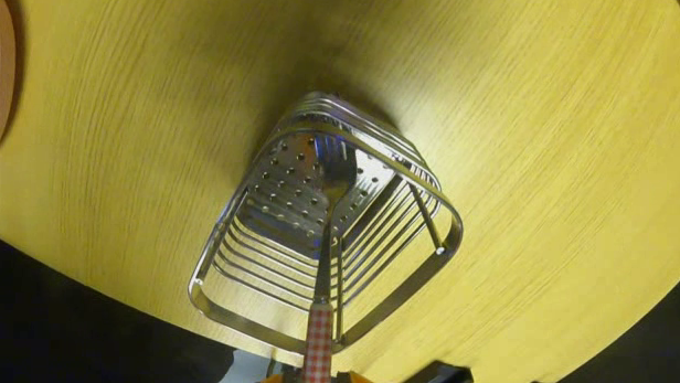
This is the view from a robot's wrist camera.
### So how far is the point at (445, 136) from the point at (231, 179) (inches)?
5.1 inches

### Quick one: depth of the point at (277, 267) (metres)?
0.244 metres

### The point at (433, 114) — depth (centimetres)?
19.2 centimetres

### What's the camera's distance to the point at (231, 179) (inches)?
8.5 inches

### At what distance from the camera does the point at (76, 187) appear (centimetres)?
22.6 centimetres

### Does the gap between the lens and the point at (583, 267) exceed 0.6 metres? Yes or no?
no

